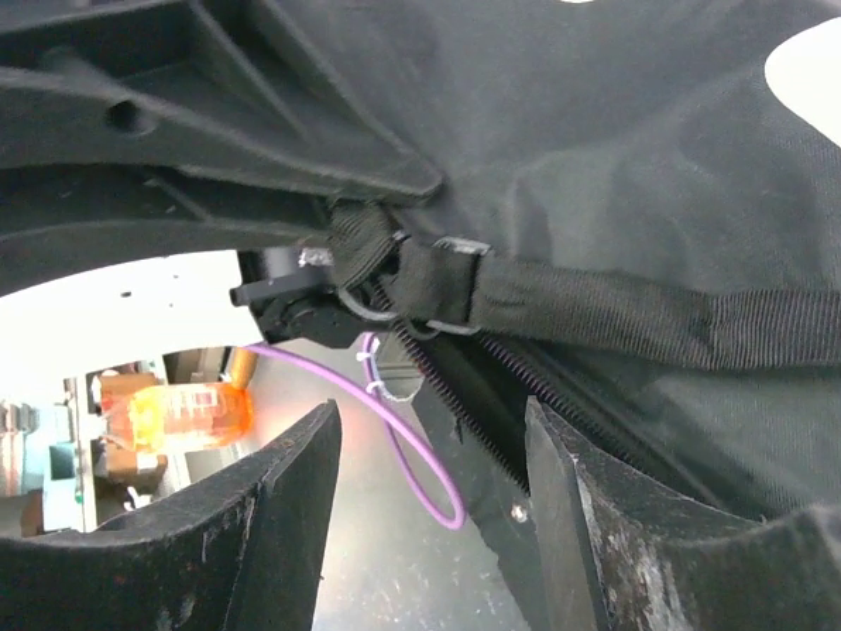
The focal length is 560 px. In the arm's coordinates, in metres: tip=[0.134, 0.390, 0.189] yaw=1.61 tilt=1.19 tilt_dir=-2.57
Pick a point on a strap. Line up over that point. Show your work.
Strap: pixel (635, 316)
Going straight down, the gripper lands at: (732, 393)
Error right in the image ≈ 0.047 m (measured in the arm's xy plane; from this camera angle, the point appears left of the landing spot)
Error up in the image ≈ 0.024 m
Image right, in the arm's axes = (cos(yaw), sin(yaw)) = (cos(1.61), sin(1.61)) = (-0.039, 0.999)
Image up, in the arm's axes = (-sin(yaw), cos(yaw)) = (-0.999, -0.039)
Move = error right * image right + error up * image up = 0.047 * (-0.039, 0.999) + 0.024 * (-0.999, -0.039) = (-0.026, 0.046) m
Goal = tip + move = (0.134, 0.390) + (-0.026, 0.046) = (0.108, 0.436) m
Length of the move = sqrt((-0.026)^2 + 0.046^2) = 0.053 m
Already lined up (within 0.02 m)? 0.053 >= 0.02, so no
